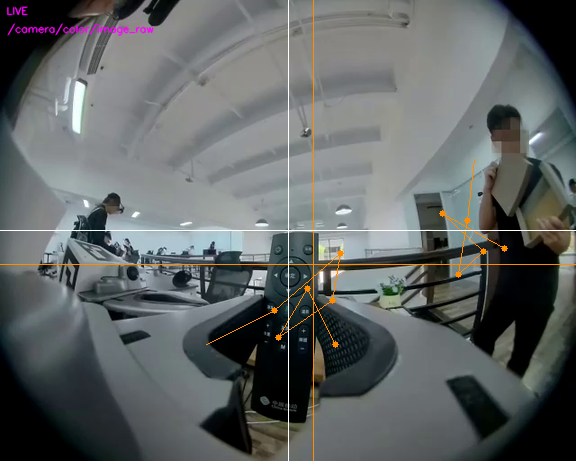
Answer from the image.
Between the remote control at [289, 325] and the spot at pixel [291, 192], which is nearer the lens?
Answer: The remote control at [289, 325]
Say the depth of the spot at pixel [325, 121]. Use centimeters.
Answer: 244 cm
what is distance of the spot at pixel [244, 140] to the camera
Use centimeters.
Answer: 282 cm
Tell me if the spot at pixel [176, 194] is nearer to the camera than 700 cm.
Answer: Yes
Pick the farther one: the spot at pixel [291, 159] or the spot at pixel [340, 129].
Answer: The spot at pixel [291, 159]
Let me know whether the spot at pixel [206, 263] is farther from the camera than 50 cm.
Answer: Yes
